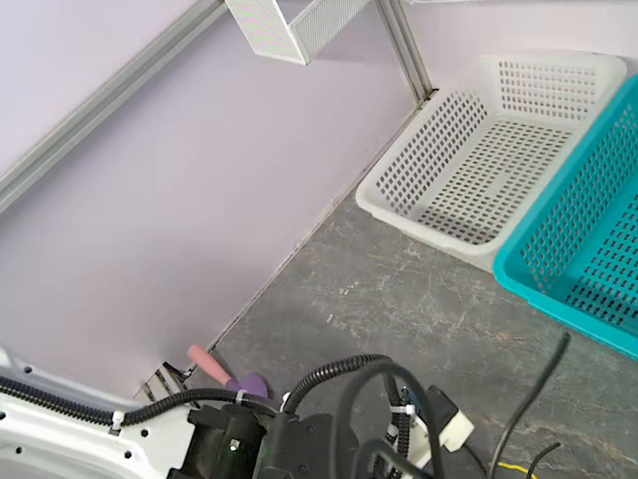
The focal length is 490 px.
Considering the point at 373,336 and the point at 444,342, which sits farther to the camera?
the point at 373,336

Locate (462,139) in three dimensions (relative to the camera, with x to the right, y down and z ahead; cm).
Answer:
(25.1, -16.2, 82.2)

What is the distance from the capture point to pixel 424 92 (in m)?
1.022

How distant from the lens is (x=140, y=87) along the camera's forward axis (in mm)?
721

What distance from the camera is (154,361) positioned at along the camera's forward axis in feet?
2.828

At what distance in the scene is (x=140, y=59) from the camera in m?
0.693

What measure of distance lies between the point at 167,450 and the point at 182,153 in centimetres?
49.6

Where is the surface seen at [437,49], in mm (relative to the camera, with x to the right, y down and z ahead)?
(235, -346, 934)

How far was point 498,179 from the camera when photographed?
29.53 inches

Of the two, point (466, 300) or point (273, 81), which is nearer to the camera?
point (466, 300)

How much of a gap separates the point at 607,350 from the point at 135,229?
66.9 cm

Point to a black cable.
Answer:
(530,398)

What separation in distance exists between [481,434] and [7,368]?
0.464 metres

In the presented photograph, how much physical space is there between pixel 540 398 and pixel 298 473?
32.1 cm

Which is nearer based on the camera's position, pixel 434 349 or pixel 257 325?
pixel 434 349

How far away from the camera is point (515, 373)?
564 millimetres

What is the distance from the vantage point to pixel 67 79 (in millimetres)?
673

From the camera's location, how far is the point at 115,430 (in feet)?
1.268
